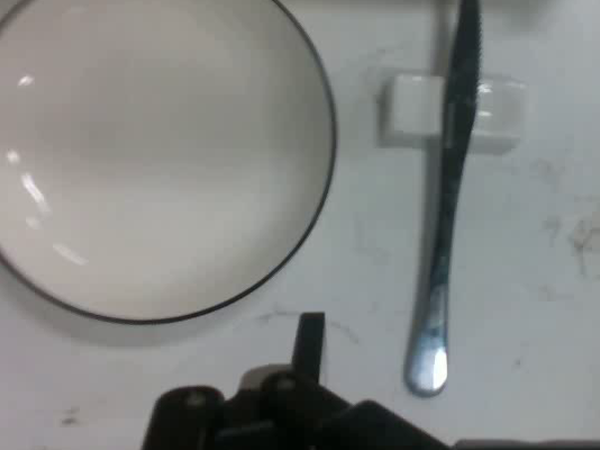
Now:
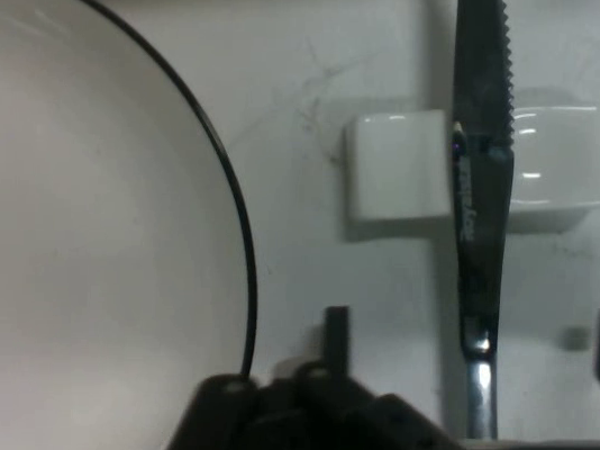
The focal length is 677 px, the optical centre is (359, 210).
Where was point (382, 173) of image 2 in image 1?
[405, 107]
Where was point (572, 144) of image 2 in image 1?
[508, 103]
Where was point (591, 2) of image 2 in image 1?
[528, 30]
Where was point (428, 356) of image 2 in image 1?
[418, 215]
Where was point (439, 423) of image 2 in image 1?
[420, 253]
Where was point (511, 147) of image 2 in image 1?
[477, 99]
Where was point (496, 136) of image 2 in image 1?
[469, 91]
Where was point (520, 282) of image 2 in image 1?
[473, 180]
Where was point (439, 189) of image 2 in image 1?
[435, 119]
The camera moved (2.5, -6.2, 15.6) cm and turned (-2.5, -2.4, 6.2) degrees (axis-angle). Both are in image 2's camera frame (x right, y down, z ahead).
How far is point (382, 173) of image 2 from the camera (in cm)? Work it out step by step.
In image 1: (405, 107)
Lens distortion: small
Without the rotation = (405, 107) rotated by (2.5, 2.4, -6.2) degrees = (421, 70)
Parallax in y = 70 − 173 = -103 px
Pixels from centre = 70 − 210 = -140 px
Depth = (focal length × move down − pixels from centre × move ahead) / parallax = (677 × (-6.2) − (-140) × 15.6) / (-103) = (-4197.4 − (-2184)) / (-103) = -2013.4 / (-103) = 19.5 cm
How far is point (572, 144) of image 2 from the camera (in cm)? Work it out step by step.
In image 1: (508, 103)
Lens distortion: small
Without the rotation = (508, 103) rotated by (2.5, 2.4, -6.2) degrees = (525, 54)
Parallax in y = 54 − 144 = -90 px
Pixels from centre = 54 − 210 = -156 px
Depth = (focal length × move down − pixels from centre × move ahead) / parallax = (677 × (-6.2) − (-156) × 15.6) / (-90) = (-4197.4 − (-2433.6)) / (-90) = -1763.8 / (-90) = 19.6 cm
